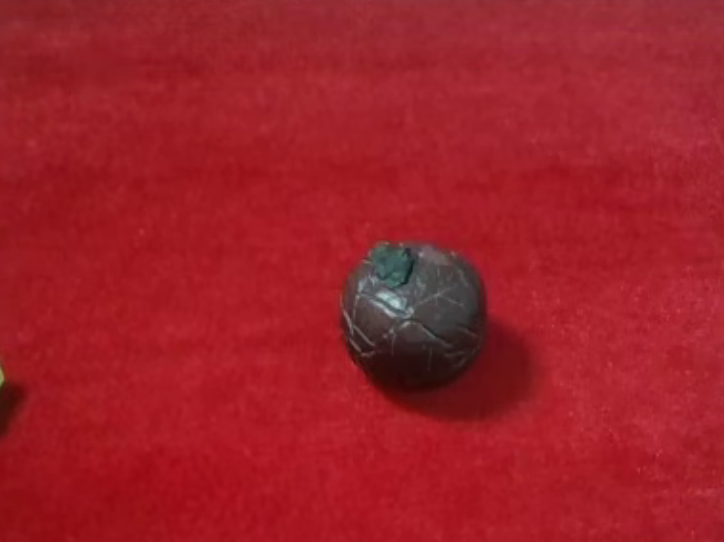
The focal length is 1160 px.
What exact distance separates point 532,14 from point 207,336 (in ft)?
0.945

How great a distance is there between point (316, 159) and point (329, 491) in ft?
0.619

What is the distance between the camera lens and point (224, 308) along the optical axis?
49.7cm

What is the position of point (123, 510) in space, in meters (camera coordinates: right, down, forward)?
(-0.088, 0.088, 0.428)

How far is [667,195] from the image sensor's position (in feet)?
1.819

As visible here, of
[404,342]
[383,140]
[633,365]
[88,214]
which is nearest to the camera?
[404,342]

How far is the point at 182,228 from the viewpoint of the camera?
530 millimetres

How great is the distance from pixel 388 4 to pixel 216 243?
0.206 metres

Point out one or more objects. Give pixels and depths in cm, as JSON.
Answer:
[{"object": "dark brown ball", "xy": [413, 313], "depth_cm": 43.4}]

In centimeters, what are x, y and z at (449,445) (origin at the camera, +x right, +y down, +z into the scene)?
(3.4, 6.8, 45.2)

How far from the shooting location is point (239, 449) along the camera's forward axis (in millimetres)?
448

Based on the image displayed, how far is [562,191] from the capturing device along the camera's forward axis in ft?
1.819

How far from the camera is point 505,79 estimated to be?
613 millimetres

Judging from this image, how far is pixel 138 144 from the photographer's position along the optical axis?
1.866ft

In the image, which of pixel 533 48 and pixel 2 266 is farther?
pixel 533 48

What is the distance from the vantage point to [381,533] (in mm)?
425

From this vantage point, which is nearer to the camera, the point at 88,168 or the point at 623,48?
the point at 88,168

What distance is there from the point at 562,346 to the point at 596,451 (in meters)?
0.054
